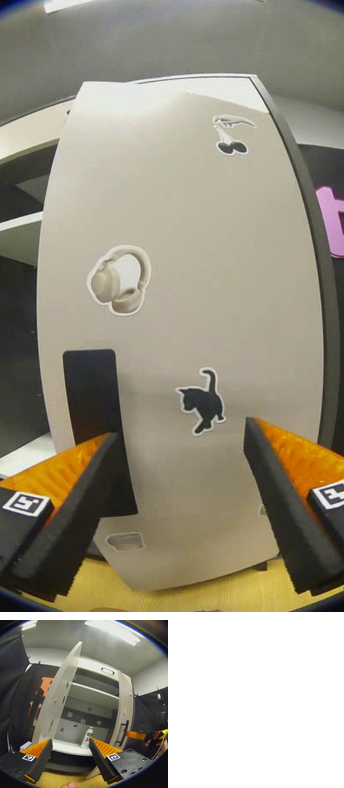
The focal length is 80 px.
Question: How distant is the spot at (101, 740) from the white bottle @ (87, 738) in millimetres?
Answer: 289 millimetres

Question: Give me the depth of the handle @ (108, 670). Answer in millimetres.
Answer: 516 millimetres

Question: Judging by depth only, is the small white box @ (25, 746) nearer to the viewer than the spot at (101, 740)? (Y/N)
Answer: Y

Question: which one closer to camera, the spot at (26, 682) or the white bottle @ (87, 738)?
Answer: the white bottle @ (87, 738)

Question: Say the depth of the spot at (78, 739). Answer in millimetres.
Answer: 603 millimetres

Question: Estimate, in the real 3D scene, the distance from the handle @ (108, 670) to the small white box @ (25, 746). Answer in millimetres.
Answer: 869 millimetres

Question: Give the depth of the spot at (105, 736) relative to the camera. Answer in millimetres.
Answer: 665 millimetres

